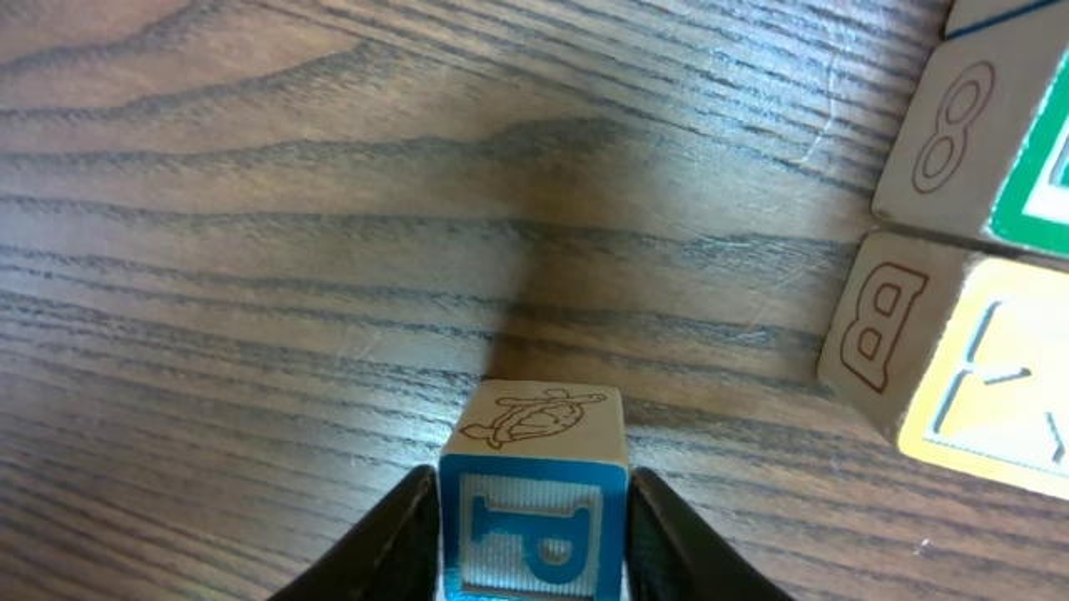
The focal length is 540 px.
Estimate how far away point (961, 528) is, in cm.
11.0
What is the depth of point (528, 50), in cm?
9.8
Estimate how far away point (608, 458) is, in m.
0.083
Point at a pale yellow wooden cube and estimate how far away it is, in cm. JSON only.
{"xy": [944, 353], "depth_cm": 7.3}
